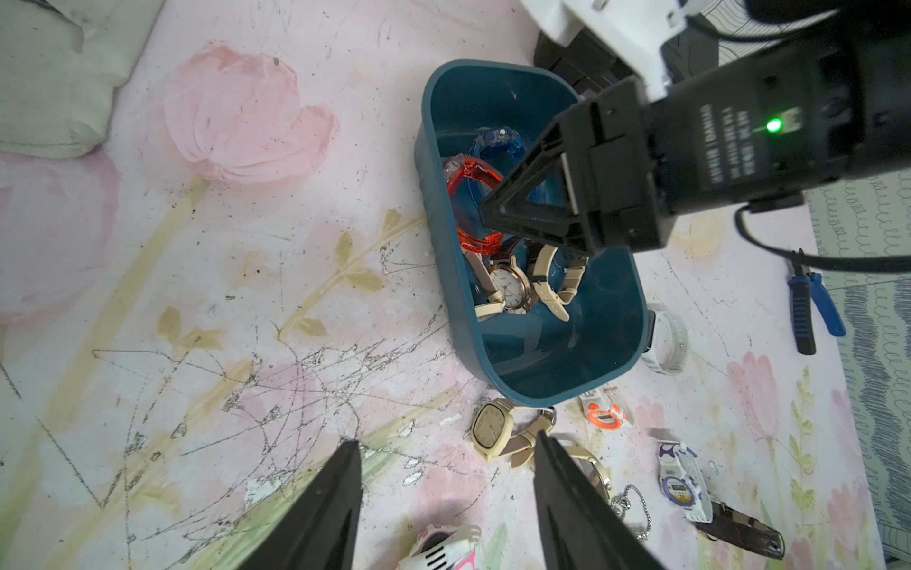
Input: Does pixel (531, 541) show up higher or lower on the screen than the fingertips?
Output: Lower
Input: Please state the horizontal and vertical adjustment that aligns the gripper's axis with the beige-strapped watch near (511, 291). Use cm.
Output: Right 5.1 cm, down 4.0 cm
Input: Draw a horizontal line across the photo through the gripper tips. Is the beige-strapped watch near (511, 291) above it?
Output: Yes
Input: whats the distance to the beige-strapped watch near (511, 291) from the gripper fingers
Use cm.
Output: Around 17.9 cm
